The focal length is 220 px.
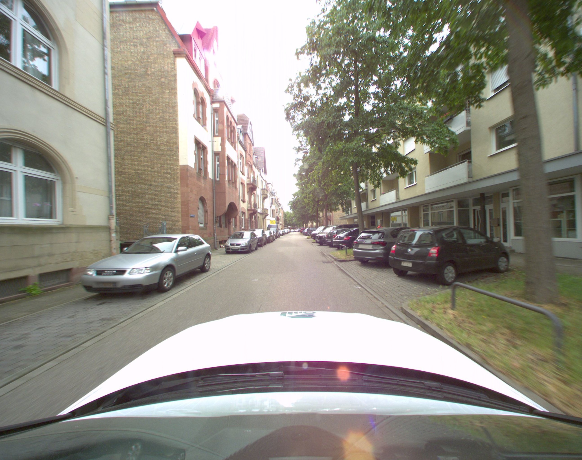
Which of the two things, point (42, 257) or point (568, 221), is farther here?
point (568, 221)

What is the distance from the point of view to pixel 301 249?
54.5ft

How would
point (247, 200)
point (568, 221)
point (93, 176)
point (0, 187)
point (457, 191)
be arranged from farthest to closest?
point (247, 200), point (457, 191), point (568, 221), point (93, 176), point (0, 187)

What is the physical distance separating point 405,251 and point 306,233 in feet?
153

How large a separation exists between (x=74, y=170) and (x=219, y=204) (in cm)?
1102

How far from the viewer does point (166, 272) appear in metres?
5.59

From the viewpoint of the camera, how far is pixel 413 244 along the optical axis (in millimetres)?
5921

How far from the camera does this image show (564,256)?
26.0 feet

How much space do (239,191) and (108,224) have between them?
18502 millimetres

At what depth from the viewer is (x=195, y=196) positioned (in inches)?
561

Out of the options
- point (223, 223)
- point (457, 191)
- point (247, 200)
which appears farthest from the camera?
point (247, 200)

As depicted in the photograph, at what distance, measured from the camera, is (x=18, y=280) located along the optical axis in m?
5.15

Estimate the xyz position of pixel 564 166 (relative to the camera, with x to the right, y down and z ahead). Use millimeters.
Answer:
(8261, -1866, 6684)

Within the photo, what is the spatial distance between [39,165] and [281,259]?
873 cm

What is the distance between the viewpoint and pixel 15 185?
5559 millimetres

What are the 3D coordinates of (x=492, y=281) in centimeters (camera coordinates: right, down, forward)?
(460, 120, 507)

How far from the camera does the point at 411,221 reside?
60.7ft

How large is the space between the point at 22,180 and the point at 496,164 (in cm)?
1721

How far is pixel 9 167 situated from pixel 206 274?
5.30m

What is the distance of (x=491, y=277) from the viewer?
18.6ft

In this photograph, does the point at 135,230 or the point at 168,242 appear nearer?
the point at 168,242

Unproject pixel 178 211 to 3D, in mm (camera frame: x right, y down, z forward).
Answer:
(-7175, -1078, 13369)
